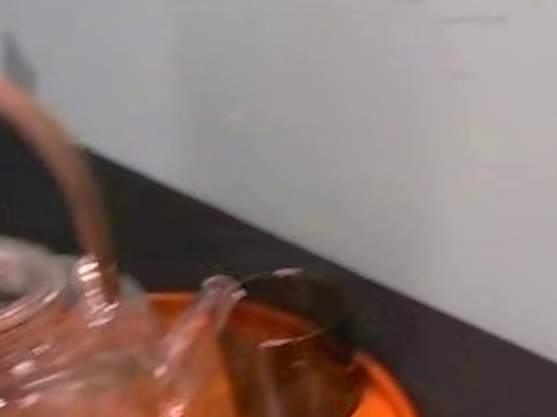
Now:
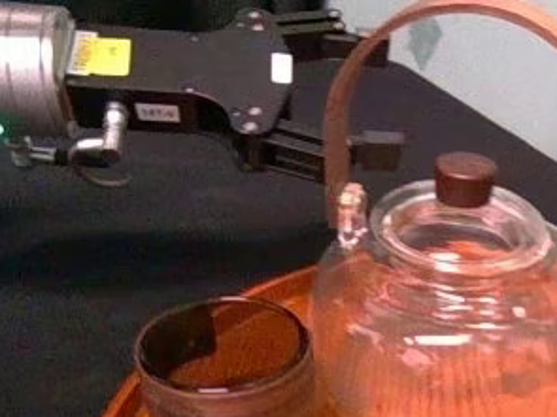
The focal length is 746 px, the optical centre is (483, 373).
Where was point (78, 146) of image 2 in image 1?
out of view
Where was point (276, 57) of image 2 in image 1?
out of view
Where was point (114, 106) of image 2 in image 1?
out of view
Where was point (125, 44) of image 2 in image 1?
out of view
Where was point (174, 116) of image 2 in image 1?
out of view
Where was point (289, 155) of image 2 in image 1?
out of view
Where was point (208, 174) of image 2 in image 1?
out of view
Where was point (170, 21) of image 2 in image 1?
out of view
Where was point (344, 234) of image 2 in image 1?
out of view
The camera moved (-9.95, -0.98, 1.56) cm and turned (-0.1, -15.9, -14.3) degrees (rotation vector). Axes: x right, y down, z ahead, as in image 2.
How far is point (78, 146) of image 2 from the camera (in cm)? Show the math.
Same point in image 1: out of view, so can't triangulate
Depth by eye ≈ 32.9 cm
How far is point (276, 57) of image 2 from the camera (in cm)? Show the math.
Same point in image 1: out of view, so can't triangulate
Depth by eye ≈ 36.4 cm
